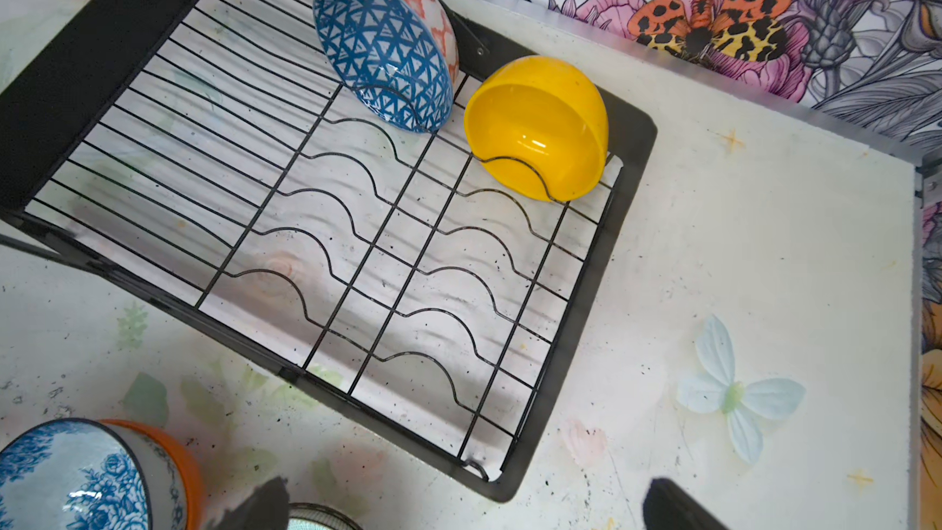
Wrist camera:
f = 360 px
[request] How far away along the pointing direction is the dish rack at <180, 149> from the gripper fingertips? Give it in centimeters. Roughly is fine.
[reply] Looks like 27 cm.
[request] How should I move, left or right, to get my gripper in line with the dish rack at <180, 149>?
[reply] I'm going with left.
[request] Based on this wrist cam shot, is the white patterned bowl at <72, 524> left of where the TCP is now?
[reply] Yes.
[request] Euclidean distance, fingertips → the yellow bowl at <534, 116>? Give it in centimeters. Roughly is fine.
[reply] approx 27 cm
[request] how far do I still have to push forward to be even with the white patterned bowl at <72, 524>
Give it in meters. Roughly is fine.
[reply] The white patterned bowl at <72, 524>: 0.08 m.
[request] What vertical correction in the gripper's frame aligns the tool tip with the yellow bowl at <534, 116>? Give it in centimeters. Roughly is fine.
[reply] The up/down move of the end effector in its own frame that lines it up with the yellow bowl at <534, 116> is 7 cm up.
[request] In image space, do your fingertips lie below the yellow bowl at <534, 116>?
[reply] Yes.
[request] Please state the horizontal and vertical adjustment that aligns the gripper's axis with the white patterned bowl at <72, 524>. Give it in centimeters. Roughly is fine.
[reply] It's 24 cm to the left and 13 cm down.
